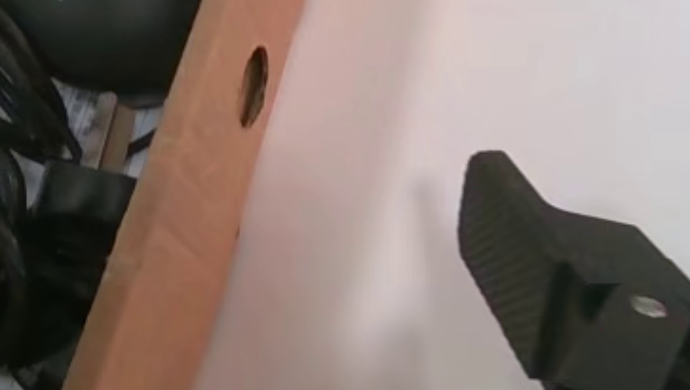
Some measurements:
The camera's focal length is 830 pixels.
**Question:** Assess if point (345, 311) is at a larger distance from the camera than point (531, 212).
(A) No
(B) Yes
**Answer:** B

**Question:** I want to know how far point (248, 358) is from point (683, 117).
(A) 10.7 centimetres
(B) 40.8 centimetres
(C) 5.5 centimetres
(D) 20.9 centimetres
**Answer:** A

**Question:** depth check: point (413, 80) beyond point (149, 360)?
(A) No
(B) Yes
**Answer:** B

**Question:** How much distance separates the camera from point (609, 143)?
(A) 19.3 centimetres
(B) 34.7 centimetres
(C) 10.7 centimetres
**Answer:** A

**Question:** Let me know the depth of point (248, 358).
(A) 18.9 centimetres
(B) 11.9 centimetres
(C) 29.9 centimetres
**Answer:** A

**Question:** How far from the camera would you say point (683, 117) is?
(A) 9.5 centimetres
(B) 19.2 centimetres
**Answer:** B

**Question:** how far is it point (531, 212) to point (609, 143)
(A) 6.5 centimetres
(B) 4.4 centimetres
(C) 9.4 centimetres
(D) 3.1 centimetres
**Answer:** A

